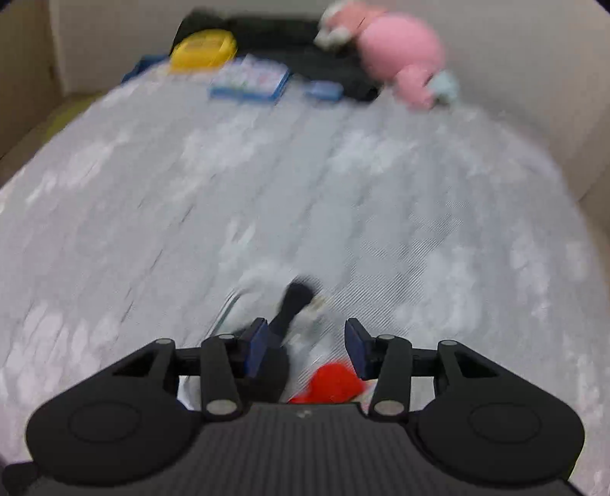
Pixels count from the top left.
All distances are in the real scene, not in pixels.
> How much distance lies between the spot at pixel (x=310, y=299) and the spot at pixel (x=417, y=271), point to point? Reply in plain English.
Just about 20.7 centimeters.
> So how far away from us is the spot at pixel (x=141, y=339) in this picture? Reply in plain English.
Maybe 24.6 centimeters.
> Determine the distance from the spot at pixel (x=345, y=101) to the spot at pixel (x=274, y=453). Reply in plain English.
I'd say 67.2 centimeters.
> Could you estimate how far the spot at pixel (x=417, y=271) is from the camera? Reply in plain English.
35.5 centimeters or so.
